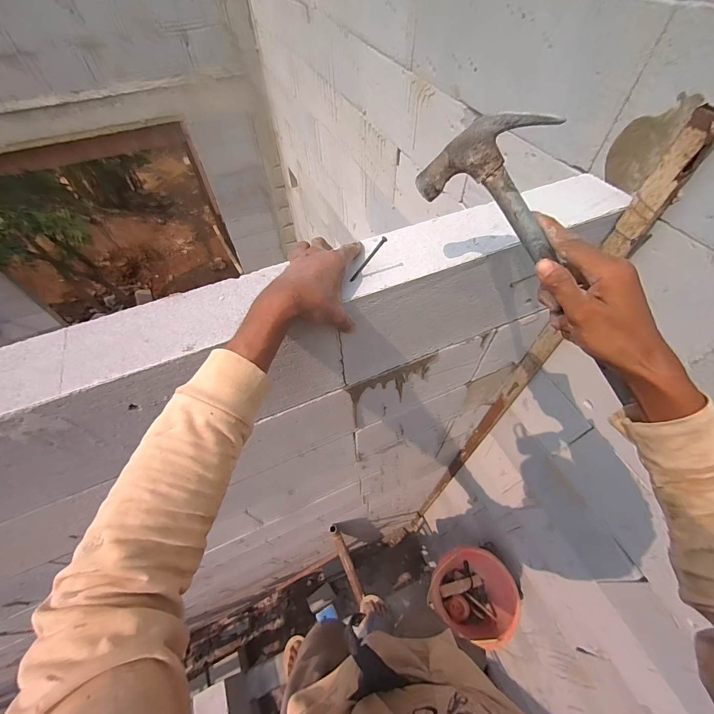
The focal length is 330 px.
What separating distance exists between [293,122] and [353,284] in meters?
2.50

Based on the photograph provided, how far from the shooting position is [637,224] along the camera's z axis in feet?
1.58

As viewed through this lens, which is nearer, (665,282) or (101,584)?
(101,584)

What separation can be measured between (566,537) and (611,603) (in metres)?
0.17

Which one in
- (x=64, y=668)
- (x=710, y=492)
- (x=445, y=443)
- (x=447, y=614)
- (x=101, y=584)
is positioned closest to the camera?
(x=64, y=668)

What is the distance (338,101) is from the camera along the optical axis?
4.687ft

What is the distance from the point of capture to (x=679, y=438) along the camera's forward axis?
27.6cm

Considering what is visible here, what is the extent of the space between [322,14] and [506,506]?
2.07 meters

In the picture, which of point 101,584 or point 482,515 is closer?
point 101,584

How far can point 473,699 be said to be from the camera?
14.43 inches

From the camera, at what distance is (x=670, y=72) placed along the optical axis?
0.42m

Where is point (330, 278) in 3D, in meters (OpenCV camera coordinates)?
(-0.028, -0.084, 0.351)

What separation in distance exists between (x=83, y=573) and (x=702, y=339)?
758 mm

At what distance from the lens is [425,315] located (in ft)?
1.62

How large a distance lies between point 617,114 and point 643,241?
19.3 cm

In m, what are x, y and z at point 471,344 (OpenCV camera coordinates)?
(0.222, -0.024, 0.632)

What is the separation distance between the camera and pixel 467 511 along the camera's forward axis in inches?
64.71

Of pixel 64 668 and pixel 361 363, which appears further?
pixel 361 363

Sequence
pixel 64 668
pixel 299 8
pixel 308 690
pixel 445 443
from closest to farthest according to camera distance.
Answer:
pixel 64 668 → pixel 308 690 → pixel 445 443 → pixel 299 8

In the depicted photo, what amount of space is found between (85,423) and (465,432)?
109.1 cm

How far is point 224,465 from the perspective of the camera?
27.2 centimetres

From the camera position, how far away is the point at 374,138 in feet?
4.09

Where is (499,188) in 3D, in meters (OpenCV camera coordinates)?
(0.130, -0.154, 0.300)
